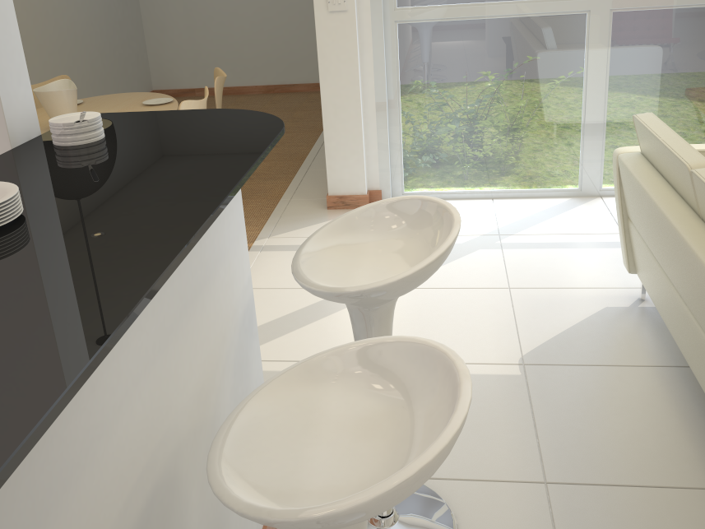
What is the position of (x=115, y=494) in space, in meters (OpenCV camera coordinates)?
(-0.39, 0.38, 1.23)

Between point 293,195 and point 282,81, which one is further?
point 282,81

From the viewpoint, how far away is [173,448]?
1.48m

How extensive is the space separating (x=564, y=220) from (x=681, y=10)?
1.43m

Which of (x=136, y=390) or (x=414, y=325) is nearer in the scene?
(x=136, y=390)

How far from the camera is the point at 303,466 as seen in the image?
120 centimetres

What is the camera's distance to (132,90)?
8413 mm

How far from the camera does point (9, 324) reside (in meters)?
1.02

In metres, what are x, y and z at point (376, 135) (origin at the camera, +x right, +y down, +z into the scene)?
(0.16, -0.85, 4.75)

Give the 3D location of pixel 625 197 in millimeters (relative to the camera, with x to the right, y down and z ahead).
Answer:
(1193, -296, 3191)

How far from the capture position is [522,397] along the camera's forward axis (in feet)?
9.34

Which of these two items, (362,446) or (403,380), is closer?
(362,446)

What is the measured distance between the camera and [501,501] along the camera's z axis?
2361 mm

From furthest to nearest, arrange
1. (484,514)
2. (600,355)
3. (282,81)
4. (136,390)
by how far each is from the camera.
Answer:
(282,81)
(600,355)
(484,514)
(136,390)

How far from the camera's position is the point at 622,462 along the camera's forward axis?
2.49 metres

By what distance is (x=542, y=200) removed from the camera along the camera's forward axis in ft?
15.8

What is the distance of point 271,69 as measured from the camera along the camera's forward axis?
28.7 feet

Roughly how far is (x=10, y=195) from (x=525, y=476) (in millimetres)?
1823

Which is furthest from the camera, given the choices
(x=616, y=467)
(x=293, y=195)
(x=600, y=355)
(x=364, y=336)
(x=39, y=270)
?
(x=293, y=195)

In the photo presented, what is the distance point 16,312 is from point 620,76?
4231 millimetres

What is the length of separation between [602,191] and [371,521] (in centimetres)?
326

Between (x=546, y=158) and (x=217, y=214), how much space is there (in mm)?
3718

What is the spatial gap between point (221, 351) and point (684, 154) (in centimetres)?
173
